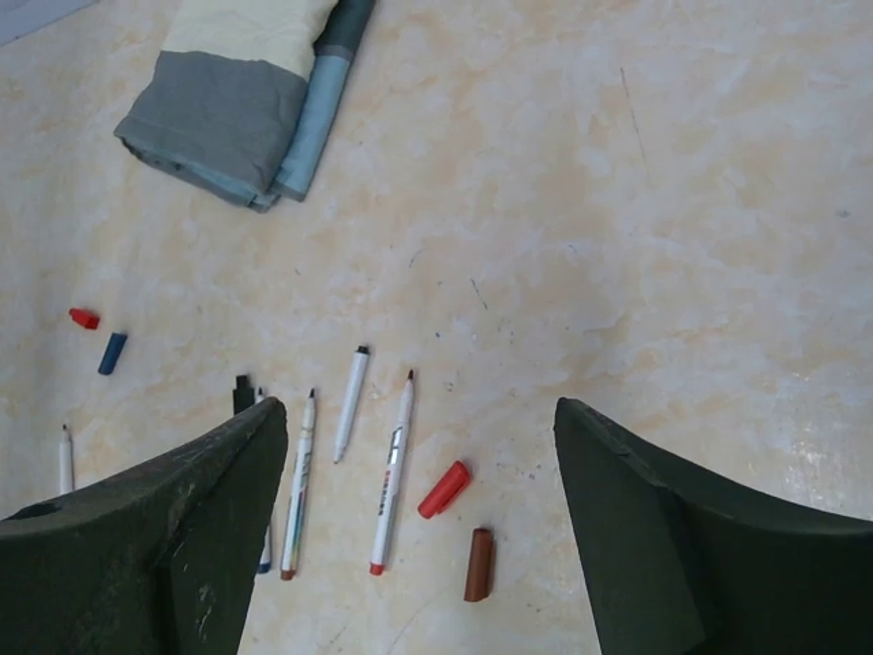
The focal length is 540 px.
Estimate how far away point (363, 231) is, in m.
0.398
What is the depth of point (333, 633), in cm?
36.3
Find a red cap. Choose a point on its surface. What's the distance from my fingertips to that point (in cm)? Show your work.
Where the fingertips would meet: pixel (422, 404), depth ≈ 14.9 cm
Red cap: pixel (453, 483), depth ≈ 33.3 cm
Ahead = object depth - fingertip depth = 33.3 - 14.9 = 18.4 cm
Right of the fingertips ≈ 1.4 cm
Down from the fingertips ≈ 7.4 cm
Distance = √(ahead² + right² + down²) = √(18.4² + 1.4² + 7.4²) = 19.9 cm
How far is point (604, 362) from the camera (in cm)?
31.4
